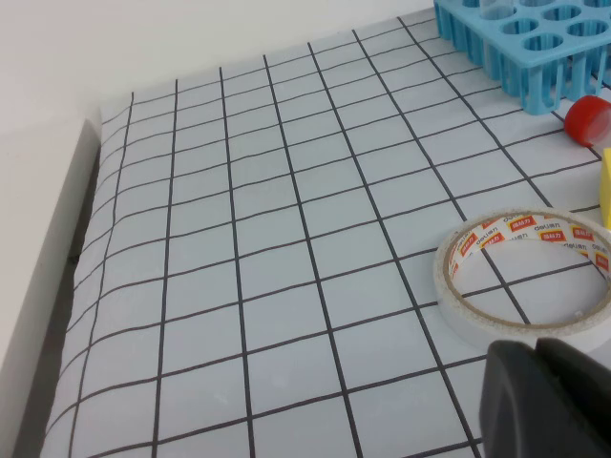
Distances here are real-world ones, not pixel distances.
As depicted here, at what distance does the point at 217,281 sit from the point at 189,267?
0.082 feet

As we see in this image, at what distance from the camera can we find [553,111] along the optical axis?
1.346 ft

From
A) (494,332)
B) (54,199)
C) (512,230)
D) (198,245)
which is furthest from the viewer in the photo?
(54,199)

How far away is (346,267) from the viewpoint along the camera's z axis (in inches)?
13.22

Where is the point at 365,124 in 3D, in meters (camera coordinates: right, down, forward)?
(0.045, -0.085, 0.449)

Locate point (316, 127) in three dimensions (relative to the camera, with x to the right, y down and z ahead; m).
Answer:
(0.007, -0.085, 0.460)

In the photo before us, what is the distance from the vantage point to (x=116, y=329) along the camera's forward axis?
0.335 m

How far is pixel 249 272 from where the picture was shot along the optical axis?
0.350 meters

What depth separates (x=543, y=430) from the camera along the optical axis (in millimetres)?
79

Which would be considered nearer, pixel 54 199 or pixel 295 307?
pixel 295 307

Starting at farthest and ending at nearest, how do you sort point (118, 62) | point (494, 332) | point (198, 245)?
1. point (118, 62)
2. point (198, 245)
3. point (494, 332)

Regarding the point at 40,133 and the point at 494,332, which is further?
the point at 40,133

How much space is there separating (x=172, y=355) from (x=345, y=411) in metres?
0.102

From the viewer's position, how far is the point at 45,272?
417mm

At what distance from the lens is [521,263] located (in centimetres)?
30.9

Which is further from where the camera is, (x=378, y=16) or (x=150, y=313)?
(x=378, y=16)

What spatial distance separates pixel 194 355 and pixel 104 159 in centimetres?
24.6

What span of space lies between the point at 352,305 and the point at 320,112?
0.215m

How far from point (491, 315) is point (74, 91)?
1.455 feet

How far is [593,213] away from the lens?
329mm

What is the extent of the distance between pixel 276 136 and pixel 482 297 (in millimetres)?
228

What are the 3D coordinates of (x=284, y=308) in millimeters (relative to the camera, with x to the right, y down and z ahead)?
(-12, 41, 321)

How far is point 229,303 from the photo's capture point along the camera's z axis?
13.10 inches
